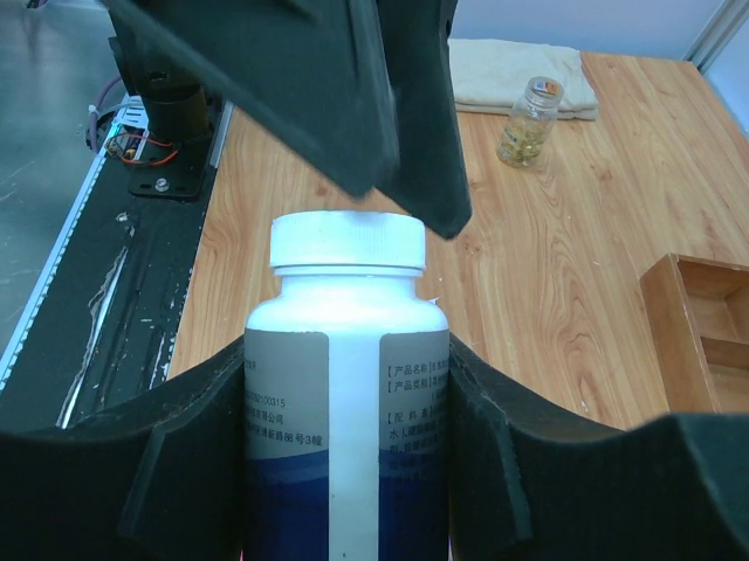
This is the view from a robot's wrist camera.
To pick up the cap @ (321,236), how wide is it across?
Answer: 0.5 in
Estimate the physical length of the cap @ (321,236) from the picture.
Answer: 1.4 in
How far is the white pill bottle @ (346,351) to the cap @ (321,236)?
Answer: 1.0 in
